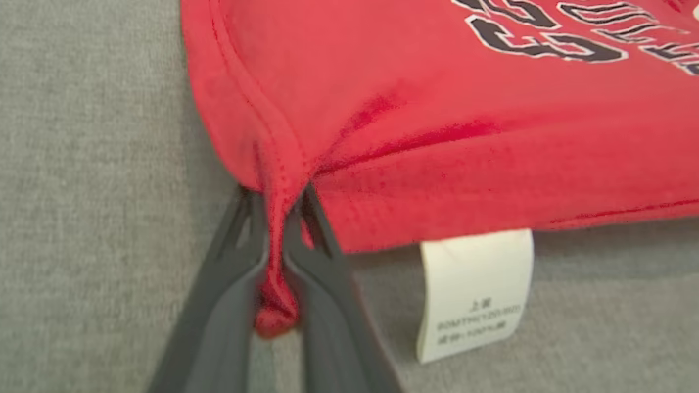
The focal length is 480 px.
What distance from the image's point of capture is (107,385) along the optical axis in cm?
10.2

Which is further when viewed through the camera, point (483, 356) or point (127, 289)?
point (483, 356)

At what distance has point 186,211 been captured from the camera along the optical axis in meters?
0.13

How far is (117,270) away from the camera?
11.5 centimetres

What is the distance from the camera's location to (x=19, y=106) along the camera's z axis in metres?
0.13

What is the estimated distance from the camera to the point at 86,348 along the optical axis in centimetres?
10.4

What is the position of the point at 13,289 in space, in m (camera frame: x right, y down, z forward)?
(-0.080, 0.023, 0.103)

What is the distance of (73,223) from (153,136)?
3.8 centimetres

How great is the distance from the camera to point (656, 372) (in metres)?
0.17

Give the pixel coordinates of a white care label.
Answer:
[473, 291]

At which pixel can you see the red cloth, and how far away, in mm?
(409, 90), 150 mm

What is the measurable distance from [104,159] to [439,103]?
4.05 inches

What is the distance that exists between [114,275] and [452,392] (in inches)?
3.65

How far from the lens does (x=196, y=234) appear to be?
0.424 ft

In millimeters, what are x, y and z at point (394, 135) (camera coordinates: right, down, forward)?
(12, -17, 136)

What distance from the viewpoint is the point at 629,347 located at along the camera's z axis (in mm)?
166

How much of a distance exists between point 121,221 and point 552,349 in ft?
0.42

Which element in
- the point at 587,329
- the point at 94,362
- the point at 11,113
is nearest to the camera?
the point at 94,362

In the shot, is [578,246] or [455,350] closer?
[455,350]
